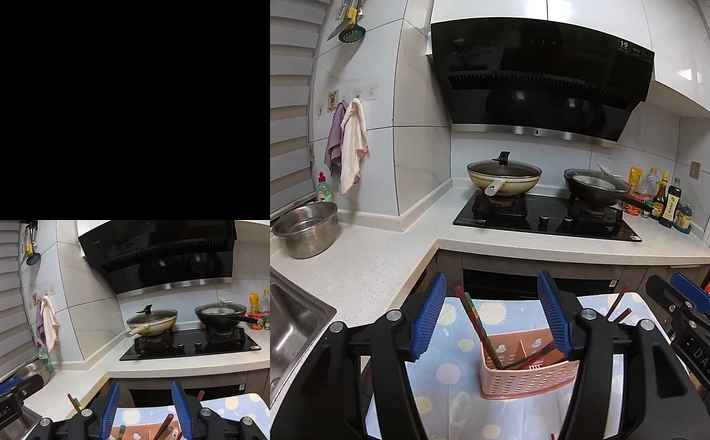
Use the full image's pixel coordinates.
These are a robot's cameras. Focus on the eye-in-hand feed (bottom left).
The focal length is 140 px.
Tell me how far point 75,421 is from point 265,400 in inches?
34.04

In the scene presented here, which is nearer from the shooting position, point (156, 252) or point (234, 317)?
point (234, 317)

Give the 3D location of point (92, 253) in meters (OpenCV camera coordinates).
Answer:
(-0.268, -0.483, 0.794)

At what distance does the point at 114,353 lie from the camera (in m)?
0.913

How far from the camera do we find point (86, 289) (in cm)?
84.5

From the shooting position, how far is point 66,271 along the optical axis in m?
0.690

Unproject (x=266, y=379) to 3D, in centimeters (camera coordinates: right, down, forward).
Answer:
(60.8, 20.7, 43.7)

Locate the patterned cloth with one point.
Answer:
(250, 414)

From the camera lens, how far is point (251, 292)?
81.6cm

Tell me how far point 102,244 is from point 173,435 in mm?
936

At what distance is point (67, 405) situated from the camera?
470 mm

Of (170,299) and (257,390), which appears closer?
(257,390)

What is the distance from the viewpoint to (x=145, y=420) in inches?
15.29

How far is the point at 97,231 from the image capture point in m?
0.694

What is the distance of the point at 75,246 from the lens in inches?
29.85

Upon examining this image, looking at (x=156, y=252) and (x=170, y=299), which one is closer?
(x=156, y=252)

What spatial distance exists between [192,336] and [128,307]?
0.587m

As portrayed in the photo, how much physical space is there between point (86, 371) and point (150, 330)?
1.354 feet
